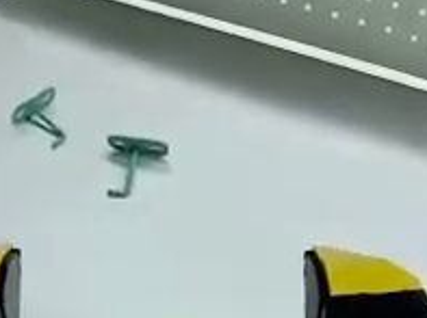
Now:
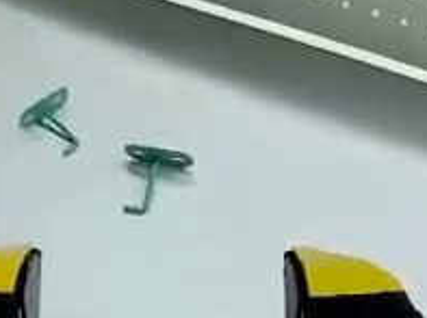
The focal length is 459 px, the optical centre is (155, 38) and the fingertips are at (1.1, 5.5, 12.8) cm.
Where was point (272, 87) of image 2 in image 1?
[244, 86]
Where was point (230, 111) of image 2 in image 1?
[208, 109]
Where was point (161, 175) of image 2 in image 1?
[140, 163]
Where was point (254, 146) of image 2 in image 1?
[226, 137]
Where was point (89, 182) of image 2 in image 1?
[76, 172]
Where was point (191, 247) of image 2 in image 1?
[170, 226]
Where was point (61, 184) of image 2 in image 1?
[50, 176]
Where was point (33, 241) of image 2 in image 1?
[14, 238]
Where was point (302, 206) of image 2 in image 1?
[265, 188]
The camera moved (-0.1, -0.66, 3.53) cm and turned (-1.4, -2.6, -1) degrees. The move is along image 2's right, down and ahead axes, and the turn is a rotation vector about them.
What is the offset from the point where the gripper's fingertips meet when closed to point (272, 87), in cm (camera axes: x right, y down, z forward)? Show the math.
In image 1: (244, 86)
Lens distortion: too large to triangulate
Depth ≈ 35.6 cm
Right of the camera ≈ 9.3 cm
Down from the camera ≈ 3.9 cm
Offset = (right, down, depth) − fingertips = (9.3, 3.9, 35.6) − (1.1, 5.5, 12.8) = (8.2, -1.6, 22.8) cm
Between the fingers? no
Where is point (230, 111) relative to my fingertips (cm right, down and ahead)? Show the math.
In image 1: (208, 109)
Lens distortion: too large to triangulate
Depth ≈ 33.4 cm
Right of the camera ≈ 5.6 cm
Down from the camera ≈ 5.4 cm
Offset = (right, down, depth) − fingertips = (5.6, 5.4, 33.4) − (1.1, 5.5, 12.8) = (4.5, -0.1, 20.6) cm
Between the fingers? no
